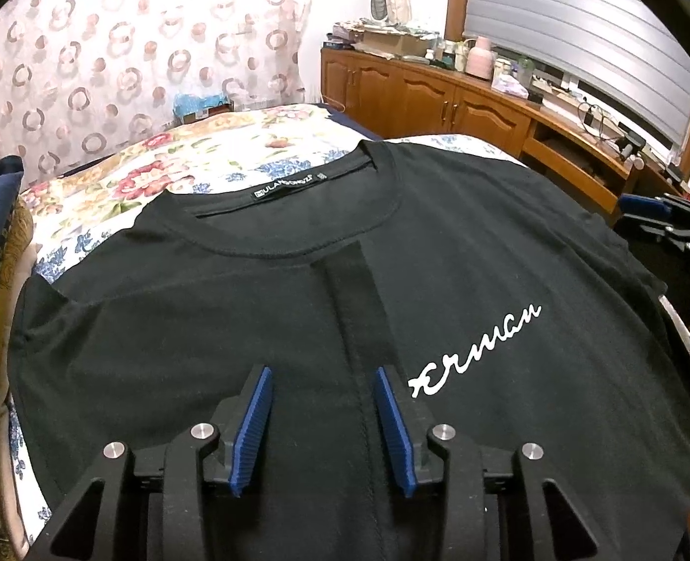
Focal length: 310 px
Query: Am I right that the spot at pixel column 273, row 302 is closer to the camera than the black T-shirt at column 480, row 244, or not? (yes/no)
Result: yes
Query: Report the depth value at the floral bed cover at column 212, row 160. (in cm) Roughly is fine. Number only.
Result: 77
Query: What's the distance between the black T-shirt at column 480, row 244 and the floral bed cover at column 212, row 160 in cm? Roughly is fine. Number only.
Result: 82
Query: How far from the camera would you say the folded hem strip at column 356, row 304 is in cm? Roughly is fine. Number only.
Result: 13
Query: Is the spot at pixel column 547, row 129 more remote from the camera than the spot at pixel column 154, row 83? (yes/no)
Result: no
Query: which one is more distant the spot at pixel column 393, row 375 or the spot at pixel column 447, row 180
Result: spot at pixel column 447, row 180
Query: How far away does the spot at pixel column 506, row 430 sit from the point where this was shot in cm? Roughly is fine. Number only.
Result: 10
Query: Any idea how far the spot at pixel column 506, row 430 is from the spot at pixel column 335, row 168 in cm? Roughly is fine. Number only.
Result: 20
